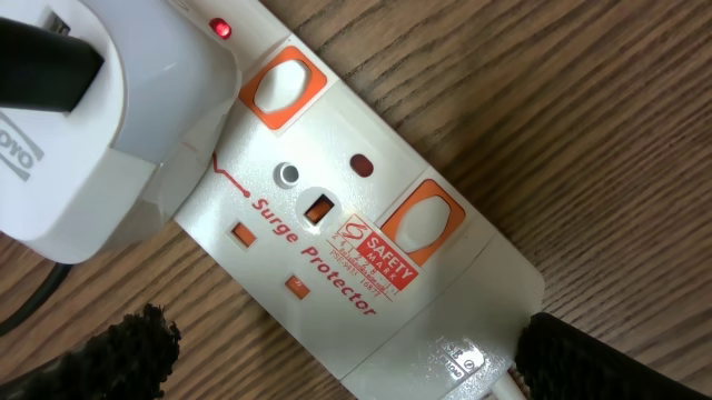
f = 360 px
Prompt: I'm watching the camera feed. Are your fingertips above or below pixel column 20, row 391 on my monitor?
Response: In the picture, the fingertips are above pixel column 20, row 391.

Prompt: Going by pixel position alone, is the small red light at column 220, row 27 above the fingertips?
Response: Yes.

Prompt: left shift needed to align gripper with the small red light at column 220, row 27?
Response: yes

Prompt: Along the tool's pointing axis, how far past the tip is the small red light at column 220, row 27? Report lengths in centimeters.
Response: 4 centimeters in the pointing direction.

